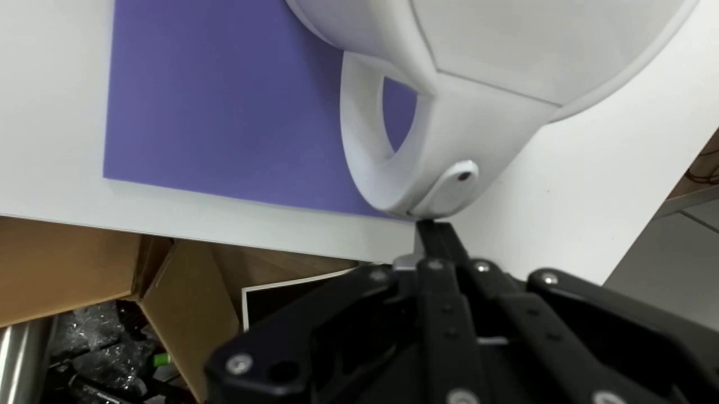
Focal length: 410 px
Depth check: which is nearer the camera, the open cardboard box located at x=185, y=314 or the small tab-like switch located at x=449, y=188? the small tab-like switch
Tell me: point x=2, y=45 or point x=104, y=188, which is nearer the camera? point x=2, y=45
please estimate depth for point x=487, y=280
A rough figure will do. Write numbers in words. five inches
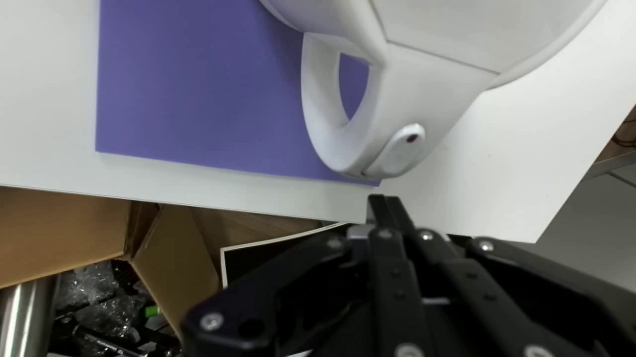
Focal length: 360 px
Depth check: which is nearer the camera, the open cardboard box located at x=173, y=263 or point x=236, y=183? point x=236, y=183
Tell me: point x=560, y=178 or point x=185, y=165, which is nearer the camera? point x=185, y=165
please estimate depth for point x=328, y=210
A rough figure will do. Write numbers in words. fifteen inches
